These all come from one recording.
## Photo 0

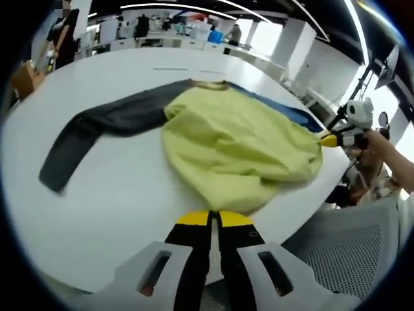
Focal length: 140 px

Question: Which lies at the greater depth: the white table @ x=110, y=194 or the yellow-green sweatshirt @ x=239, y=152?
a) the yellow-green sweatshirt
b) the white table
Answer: a

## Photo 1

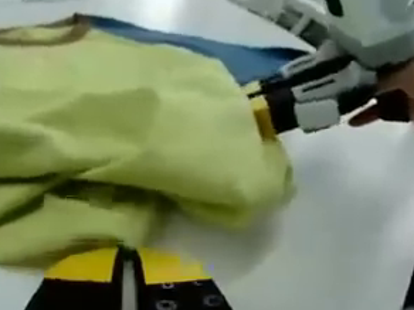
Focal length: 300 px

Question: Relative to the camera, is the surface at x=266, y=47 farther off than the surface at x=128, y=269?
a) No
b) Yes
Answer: b

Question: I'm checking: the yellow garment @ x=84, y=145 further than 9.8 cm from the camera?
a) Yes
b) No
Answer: a

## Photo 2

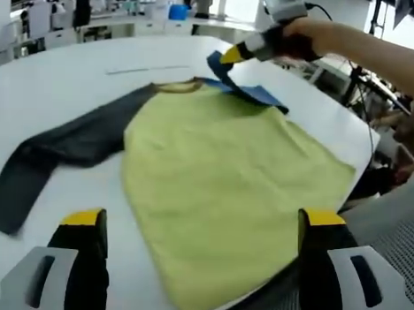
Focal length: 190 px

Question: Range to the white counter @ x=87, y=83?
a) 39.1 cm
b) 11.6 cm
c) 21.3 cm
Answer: a

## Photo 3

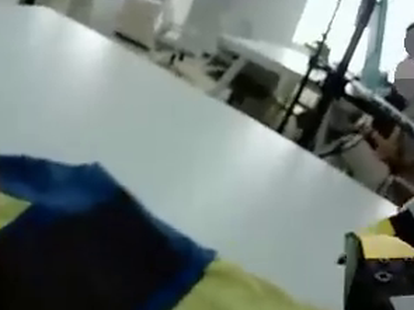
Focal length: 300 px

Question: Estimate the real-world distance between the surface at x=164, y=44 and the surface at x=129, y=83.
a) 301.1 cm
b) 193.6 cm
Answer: a

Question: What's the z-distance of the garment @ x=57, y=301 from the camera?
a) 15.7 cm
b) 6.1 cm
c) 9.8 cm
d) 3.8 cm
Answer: a

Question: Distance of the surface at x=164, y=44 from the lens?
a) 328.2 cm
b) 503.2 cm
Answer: a

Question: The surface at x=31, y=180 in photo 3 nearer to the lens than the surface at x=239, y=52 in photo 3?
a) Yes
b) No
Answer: a

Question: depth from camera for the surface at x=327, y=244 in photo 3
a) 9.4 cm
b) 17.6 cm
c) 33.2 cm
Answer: c

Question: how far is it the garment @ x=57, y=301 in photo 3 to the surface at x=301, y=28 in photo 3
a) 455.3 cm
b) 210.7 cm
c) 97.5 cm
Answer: a

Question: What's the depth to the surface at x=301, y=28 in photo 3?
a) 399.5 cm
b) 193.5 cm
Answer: a

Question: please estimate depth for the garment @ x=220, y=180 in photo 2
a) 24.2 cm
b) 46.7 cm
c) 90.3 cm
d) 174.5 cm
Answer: a

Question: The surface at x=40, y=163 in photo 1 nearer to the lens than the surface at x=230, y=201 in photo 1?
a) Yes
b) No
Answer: a

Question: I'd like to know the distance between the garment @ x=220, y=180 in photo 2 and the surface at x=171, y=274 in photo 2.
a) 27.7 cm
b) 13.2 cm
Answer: b

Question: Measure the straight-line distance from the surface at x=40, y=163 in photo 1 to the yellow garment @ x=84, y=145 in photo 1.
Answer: 2.5 cm

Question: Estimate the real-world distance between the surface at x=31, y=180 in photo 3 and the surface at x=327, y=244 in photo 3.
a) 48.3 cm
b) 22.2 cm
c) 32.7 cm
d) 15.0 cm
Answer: c

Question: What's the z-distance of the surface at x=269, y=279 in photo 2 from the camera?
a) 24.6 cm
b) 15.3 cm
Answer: b

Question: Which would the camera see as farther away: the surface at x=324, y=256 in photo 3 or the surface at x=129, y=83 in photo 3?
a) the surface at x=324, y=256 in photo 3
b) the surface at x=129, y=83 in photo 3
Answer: b

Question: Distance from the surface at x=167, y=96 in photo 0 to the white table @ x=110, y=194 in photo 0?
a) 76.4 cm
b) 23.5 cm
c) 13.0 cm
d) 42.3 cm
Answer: b

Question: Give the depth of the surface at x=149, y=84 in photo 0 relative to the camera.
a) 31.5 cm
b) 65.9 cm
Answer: a

